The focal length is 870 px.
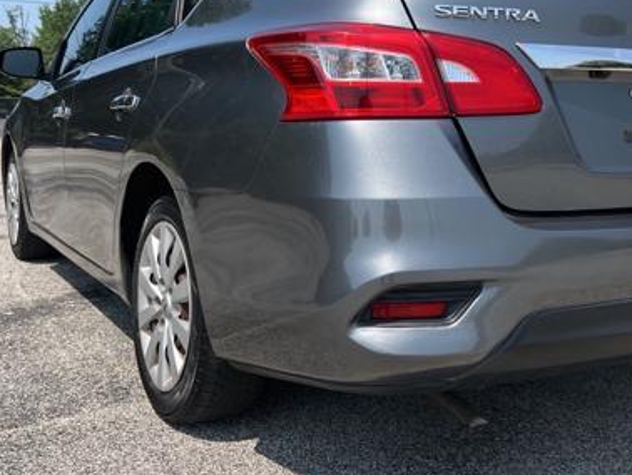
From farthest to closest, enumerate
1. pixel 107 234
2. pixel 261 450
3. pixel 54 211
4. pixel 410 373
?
pixel 54 211
pixel 107 234
pixel 261 450
pixel 410 373

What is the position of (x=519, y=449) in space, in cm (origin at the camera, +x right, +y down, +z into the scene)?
(60, 62, 256)

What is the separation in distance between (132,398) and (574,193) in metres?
1.72

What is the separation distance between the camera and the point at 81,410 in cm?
296

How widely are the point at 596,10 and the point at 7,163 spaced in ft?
14.4

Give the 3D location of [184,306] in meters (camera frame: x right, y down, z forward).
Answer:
(-0.39, 0.21, 2.67)

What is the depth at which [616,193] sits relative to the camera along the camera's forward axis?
213 centimetres

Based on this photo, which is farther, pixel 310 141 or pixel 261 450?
pixel 261 450

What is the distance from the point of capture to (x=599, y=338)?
6.79 ft

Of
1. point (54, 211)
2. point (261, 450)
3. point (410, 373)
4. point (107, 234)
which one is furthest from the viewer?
point (54, 211)

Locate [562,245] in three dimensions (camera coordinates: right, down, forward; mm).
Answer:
(581, 19, 2016)

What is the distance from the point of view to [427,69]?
78.9 inches

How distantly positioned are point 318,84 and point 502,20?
479 mm

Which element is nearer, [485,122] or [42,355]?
[485,122]

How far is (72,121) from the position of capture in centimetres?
382

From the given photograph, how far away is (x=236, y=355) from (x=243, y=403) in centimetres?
39

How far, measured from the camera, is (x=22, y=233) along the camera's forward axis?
5.38 metres

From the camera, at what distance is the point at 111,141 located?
3.24 m

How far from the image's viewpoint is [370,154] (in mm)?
1983

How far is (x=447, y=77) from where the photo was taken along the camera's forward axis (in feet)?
6.59

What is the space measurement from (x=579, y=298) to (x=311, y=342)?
25.2 inches

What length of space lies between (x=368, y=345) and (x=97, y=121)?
1.89 m

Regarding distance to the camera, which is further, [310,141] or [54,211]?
[54,211]
